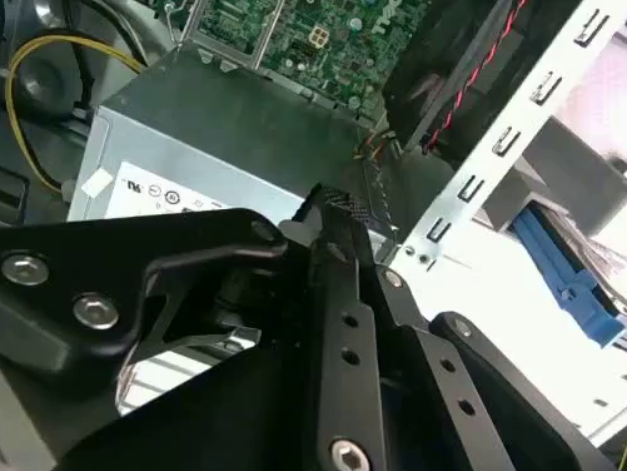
Question: The point at x=498, y=286 nearer to the lens than the point at x=247, y=113?
Answer: No

Question: In this image, which is closer: the disk at x=577, y=284 or the point at x=394, y=317? Answer in a sentence.
Answer: The point at x=394, y=317 is in front.

Question: How far away from the viewer does the point at x=519, y=454 sit? A rough figure will do. Tell me briefly.
Answer: Maybe 0.09 meters.

Question: Is the gap between the camera and the point at x=270, y=142 smaller than 0.13 meters?
Answer: No

Question: I want to know how far the point at x=107, y=100 is from the camera. A rough figure will do. Tell me briefly.
Answer: Roughly 0.20 meters from the viewpoint.

Question: What's the range from the camera to the point at x=432, y=208? A rough figure will do. Tell me briefly.
Answer: 0.20 meters or so.

Question: I'm wondering how far the disk at x=577, y=284 is from the point at x=247, y=113. A rough figure will do. Tell me briefly.
Answer: ~0.20 meters

